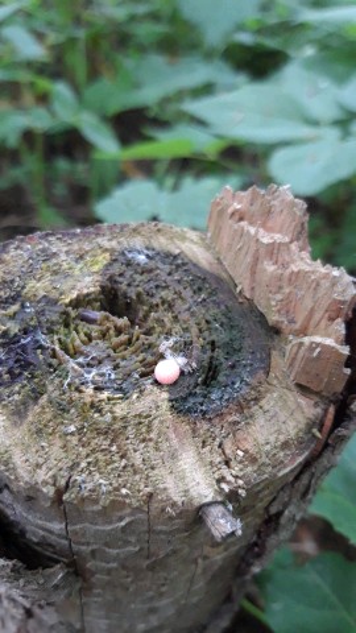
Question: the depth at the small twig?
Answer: about 41.4 cm

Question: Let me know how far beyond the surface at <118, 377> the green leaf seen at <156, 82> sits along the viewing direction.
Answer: about 48.2 cm

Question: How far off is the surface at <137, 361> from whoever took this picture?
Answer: about 44.7 cm

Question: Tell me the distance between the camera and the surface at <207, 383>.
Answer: about 44.6 cm

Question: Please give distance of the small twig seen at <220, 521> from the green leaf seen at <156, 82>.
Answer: about 57.8 cm

